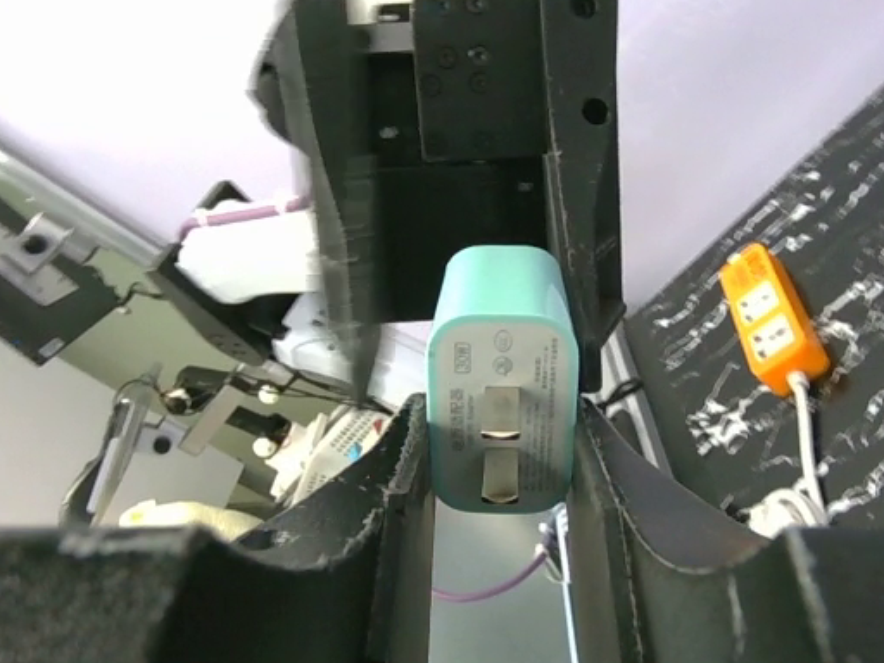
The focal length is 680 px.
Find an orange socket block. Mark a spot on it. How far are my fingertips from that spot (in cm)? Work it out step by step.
Where the fingertips would meet: pixel (504, 411), depth ≈ 14.9 cm
Orange socket block: pixel (776, 332), depth ≈ 54.3 cm
Forward = object depth - fingertip depth = 54.3 - 14.9 = 39.4 cm
Right of the fingertips ≈ 21.4 cm
Down from the fingertips ≈ -1.2 cm
Distance = sqrt(forward^2 + right^2 + down^2) = sqrt(39.4^2 + 21.4^2 + (-1.2)^2) = 44.9 cm
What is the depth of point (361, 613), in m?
0.067
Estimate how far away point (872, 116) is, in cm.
66.3
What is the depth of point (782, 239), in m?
0.659
